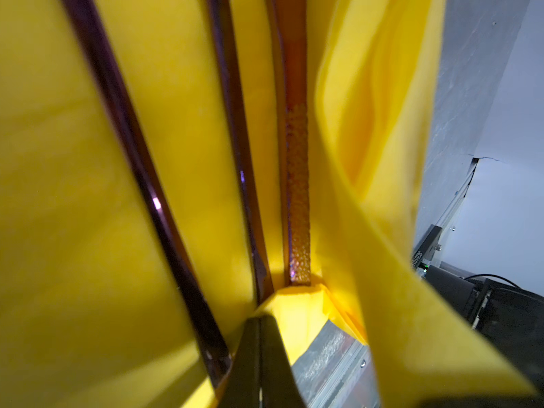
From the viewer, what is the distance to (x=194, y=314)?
69 millimetres

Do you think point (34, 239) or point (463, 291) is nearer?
point (34, 239)

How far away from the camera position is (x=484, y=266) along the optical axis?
0.57 metres

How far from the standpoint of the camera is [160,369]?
0.07 m

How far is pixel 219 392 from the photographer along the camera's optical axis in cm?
9.3

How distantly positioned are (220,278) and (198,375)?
1.50 inches

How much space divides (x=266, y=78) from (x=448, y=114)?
223 millimetres

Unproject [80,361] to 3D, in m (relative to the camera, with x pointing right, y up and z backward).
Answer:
(-0.043, -0.033, -0.049)

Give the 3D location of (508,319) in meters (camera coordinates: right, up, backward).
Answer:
(0.247, -0.114, -0.261)

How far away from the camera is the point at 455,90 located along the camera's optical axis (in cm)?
20.4

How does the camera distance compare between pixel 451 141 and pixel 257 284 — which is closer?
pixel 257 284

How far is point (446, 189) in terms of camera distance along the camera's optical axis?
33.2 cm

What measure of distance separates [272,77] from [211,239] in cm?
4.6

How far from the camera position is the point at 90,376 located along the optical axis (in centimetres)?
5.2

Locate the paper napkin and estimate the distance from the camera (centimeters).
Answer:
(31, 212), 3.5 centimeters

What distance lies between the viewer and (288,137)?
0.07m

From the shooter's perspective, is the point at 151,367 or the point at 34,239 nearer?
the point at 34,239
